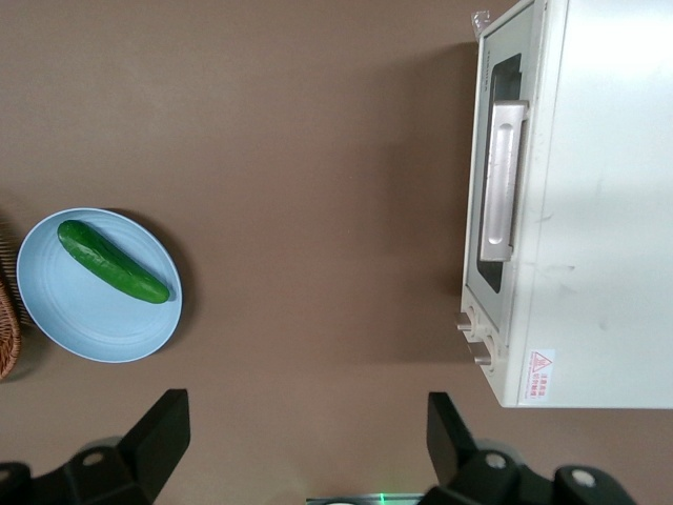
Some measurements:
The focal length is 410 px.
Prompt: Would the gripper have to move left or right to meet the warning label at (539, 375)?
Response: Right

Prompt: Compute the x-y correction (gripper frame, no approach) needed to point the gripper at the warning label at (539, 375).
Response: Right by 0.190 metres, then down by 0.085 metres

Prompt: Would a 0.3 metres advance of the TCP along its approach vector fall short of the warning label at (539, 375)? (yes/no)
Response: No

